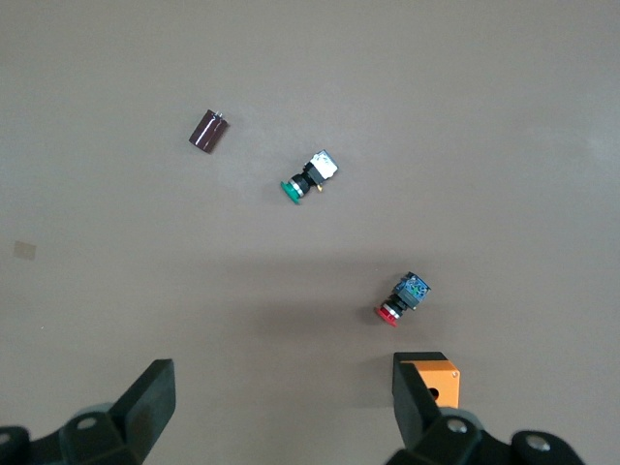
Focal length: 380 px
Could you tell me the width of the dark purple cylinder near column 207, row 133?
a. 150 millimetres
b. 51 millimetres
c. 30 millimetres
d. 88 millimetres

c.

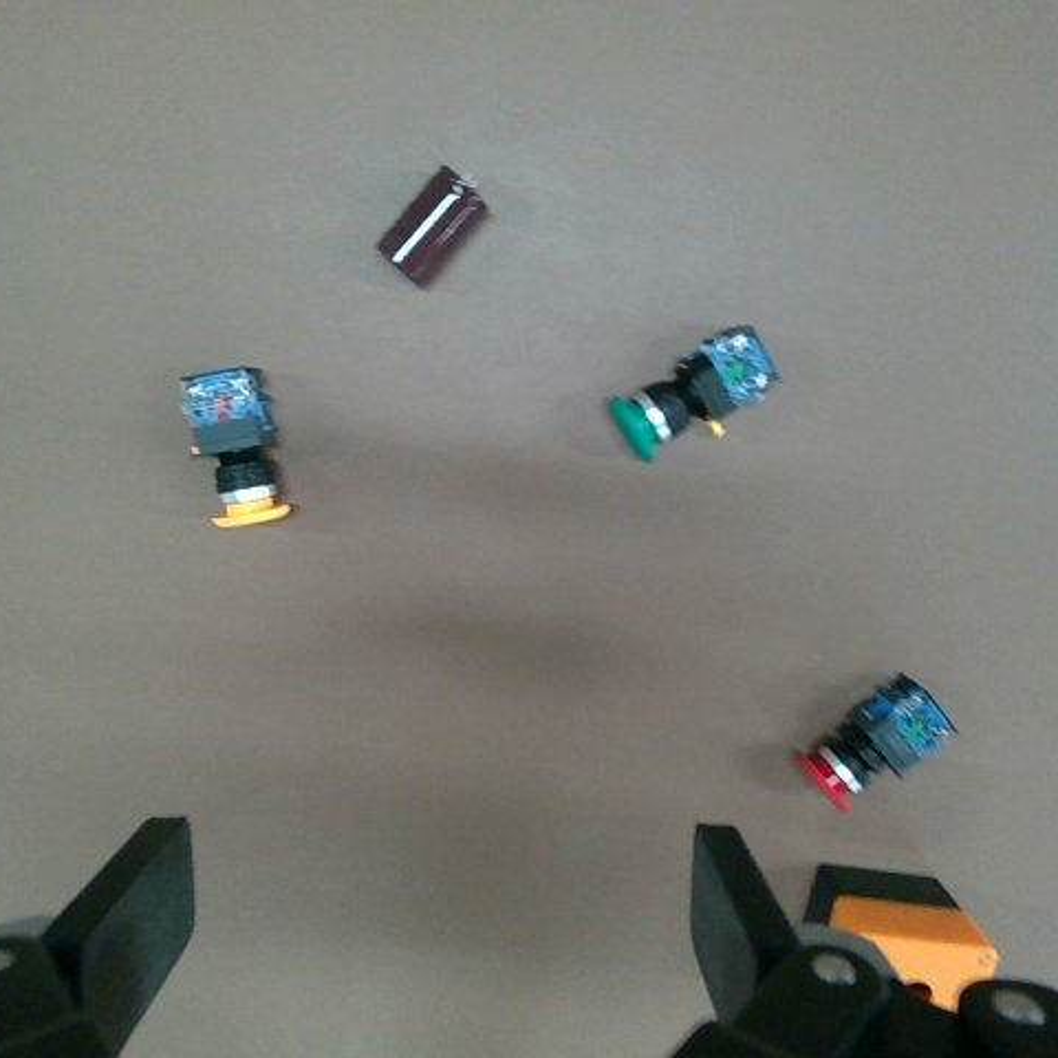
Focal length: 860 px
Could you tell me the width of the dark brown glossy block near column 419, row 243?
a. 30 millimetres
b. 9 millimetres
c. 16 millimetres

a.

